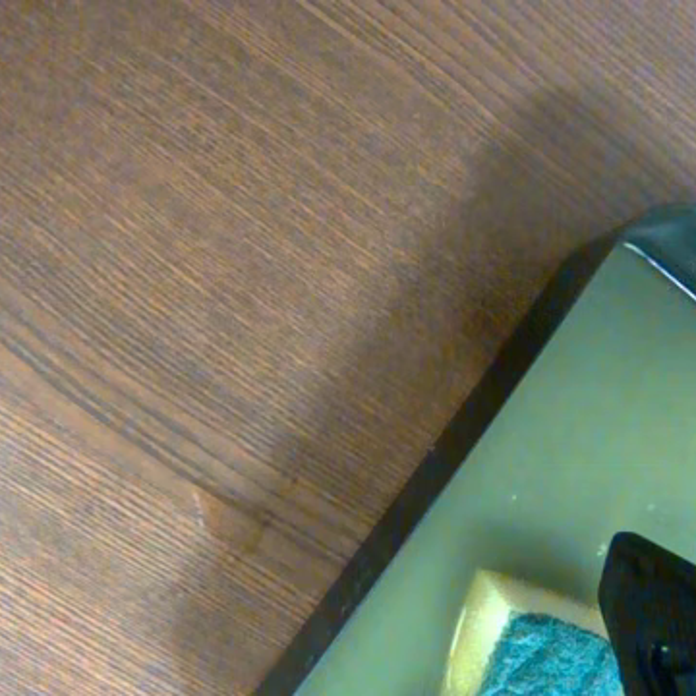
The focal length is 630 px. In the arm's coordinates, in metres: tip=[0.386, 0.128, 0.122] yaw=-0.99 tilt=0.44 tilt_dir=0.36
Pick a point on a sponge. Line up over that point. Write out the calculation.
Sponge: at (528, 648)
Going straight down, the gripper lands at: (257, 433)
Gap right in the image ~ 0.092 m
Gap up in the image ~ -0.070 m
Image right, in the arm's axes = (cos(yaw), sin(yaw)) = (cos(-0.99), sin(-0.99)) = (0.549, -0.836)
Image up, in the arm's axes = (-sin(yaw), cos(yaw)) = (0.836, 0.549)
Move = gap right * image right + gap up * image up = 0.092 * (0.549, -0.836) + (-0.070) * (0.836, 0.549) = (-0.008, -0.115) m
New position = tip + move = (0.386, 0.128) + (-0.008, -0.115) = (0.378, 0.013) m
Length of the move = sqrt((-0.008)**2 + (-0.115)**2) = 0.115 m
Already lined up (within 0.02 m)? 0.115 >= 0.02, so no
